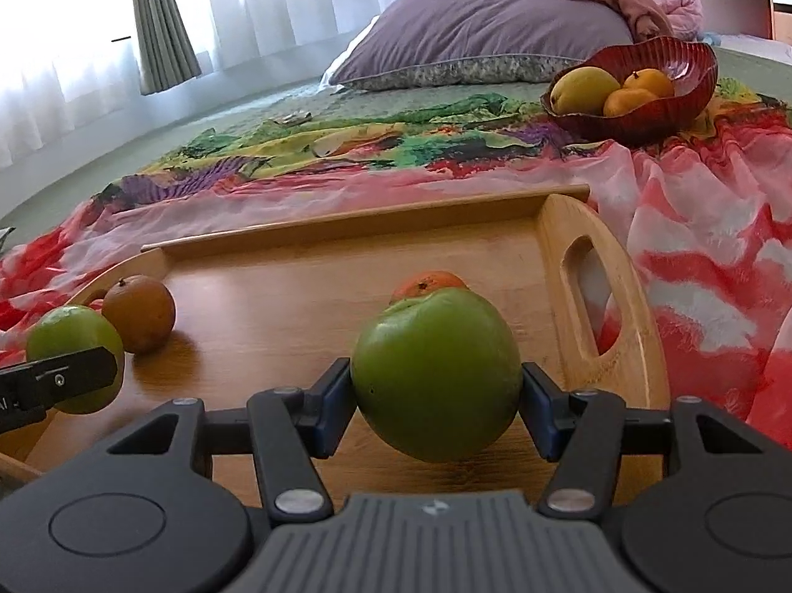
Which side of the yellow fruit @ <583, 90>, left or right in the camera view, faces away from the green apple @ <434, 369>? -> Right.
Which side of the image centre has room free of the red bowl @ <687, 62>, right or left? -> Left.
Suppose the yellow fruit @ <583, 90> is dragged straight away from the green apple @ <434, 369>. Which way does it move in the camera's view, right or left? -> Right.
